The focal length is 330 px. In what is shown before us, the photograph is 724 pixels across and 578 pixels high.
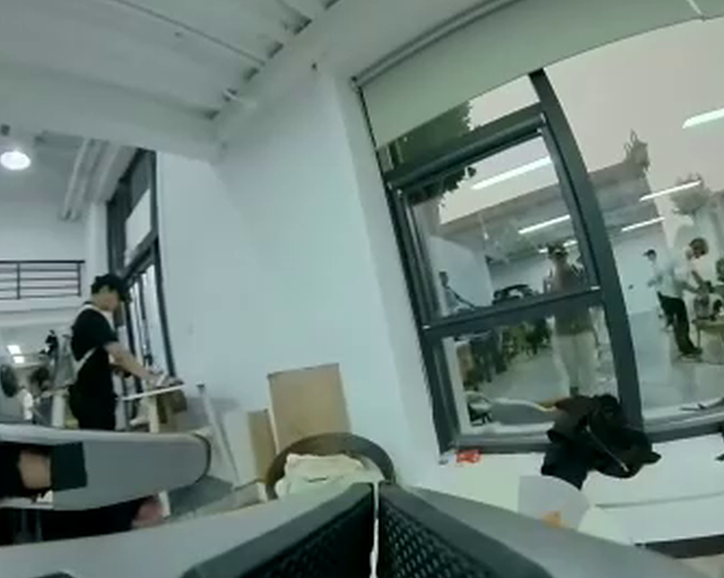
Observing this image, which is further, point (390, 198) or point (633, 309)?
point (390, 198)

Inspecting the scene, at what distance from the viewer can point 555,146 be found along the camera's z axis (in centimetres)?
128.6

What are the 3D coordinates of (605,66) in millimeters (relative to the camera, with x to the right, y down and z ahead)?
(1080, -1043, 1136)

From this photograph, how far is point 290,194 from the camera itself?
6.082 feet

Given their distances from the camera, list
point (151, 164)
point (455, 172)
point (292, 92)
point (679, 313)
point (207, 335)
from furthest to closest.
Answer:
1. point (151, 164)
2. point (207, 335)
3. point (292, 92)
4. point (455, 172)
5. point (679, 313)

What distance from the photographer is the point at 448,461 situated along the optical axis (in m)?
1.456

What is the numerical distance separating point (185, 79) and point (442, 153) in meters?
1.754

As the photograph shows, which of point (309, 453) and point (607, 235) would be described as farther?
point (309, 453)

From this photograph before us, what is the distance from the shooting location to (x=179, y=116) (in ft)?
6.867

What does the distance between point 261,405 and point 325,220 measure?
4.120ft

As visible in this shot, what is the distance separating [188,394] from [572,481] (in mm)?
2970

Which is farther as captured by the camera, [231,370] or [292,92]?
[231,370]

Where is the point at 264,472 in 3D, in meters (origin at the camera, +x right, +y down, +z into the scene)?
(-0.670, 1.219, 1.964)

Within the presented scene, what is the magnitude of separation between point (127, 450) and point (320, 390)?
1.655 metres

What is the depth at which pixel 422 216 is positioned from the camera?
5.652ft

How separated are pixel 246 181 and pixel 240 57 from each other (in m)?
0.807

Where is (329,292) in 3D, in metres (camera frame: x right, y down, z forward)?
(-0.167, 0.016, 1.670)

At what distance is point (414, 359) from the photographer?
5.123 ft

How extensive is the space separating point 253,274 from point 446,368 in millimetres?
1323

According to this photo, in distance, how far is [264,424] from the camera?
1990mm

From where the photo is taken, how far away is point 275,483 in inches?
48.07

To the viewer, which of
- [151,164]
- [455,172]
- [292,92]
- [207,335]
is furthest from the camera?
[151,164]

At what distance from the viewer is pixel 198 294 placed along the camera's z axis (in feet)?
8.311
